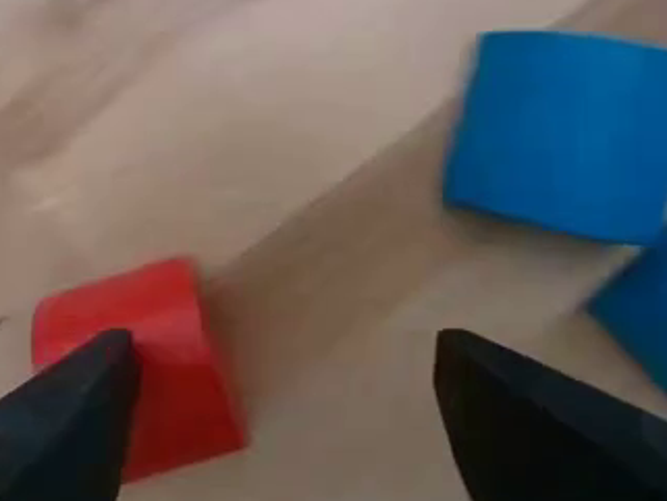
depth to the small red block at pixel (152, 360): 4.1 in.
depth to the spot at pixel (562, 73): 4.2 in.
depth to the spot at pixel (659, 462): 2.7 in.
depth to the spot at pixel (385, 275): 5.2 in.
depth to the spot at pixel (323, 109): 4.8 in.
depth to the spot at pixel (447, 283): 5.3 in.
